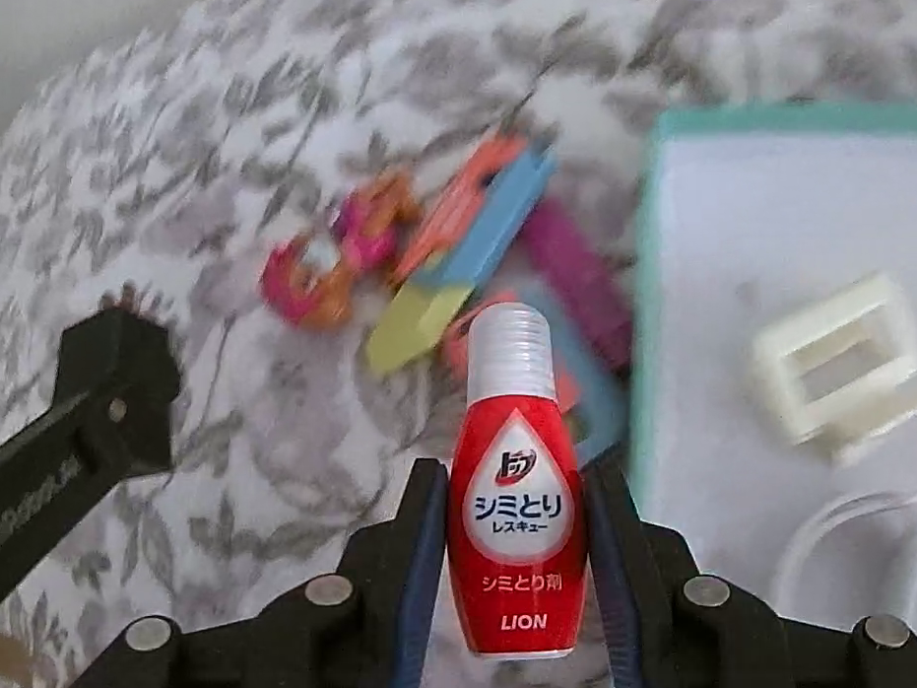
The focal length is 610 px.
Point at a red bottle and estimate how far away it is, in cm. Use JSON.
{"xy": [517, 515], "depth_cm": 10.8}
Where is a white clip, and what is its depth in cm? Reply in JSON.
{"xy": [834, 368], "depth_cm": 17.9}
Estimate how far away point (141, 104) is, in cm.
43.6
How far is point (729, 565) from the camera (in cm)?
17.1
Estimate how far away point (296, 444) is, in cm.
24.0
